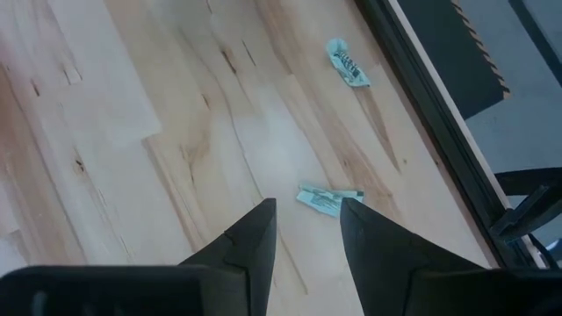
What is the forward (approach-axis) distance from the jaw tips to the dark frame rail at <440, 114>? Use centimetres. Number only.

16.7

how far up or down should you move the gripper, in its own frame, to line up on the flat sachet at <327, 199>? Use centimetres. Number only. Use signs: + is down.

6.4

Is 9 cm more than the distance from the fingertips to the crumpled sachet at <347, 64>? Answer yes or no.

no

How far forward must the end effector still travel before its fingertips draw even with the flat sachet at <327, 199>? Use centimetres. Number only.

12.5

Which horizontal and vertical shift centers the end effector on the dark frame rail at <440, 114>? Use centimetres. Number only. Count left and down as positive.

-13.8, -0.3

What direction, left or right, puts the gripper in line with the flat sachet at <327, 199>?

right

